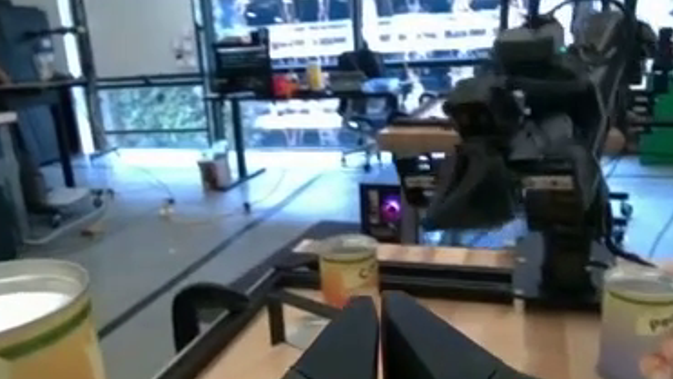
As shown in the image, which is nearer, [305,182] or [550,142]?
[550,142]

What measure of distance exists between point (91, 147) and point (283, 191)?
2.02m

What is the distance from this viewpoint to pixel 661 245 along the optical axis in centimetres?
308.5

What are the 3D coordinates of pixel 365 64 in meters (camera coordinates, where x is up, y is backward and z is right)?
(0.905, -4.321, 0.206)

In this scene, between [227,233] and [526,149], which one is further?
[227,233]

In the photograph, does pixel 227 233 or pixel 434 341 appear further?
pixel 227 233

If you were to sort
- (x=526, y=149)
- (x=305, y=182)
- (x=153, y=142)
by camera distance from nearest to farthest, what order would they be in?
(x=526, y=149) → (x=305, y=182) → (x=153, y=142)

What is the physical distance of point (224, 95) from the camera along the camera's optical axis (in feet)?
14.97

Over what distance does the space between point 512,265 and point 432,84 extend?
3933 millimetres

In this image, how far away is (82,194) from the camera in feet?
13.84

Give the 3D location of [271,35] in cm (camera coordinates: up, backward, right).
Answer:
(129.0, -498.1, -55.3)

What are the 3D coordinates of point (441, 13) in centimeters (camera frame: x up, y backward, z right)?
(139.2, -474.9, 82.9)

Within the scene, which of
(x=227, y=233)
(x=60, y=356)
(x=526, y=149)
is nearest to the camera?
(x=60, y=356)

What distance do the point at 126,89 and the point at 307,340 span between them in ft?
16.85

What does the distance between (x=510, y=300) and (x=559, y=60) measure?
0.32 m

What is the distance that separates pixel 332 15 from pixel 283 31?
436 mm

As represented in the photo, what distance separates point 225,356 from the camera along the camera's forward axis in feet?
2.05

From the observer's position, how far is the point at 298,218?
3.98 m

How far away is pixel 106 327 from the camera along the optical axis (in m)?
2.59

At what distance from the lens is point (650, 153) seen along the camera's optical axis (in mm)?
4590

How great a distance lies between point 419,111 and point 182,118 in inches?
125.15

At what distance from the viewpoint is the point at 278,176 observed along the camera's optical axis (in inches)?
198.59

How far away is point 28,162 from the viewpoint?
390.5 centimetres
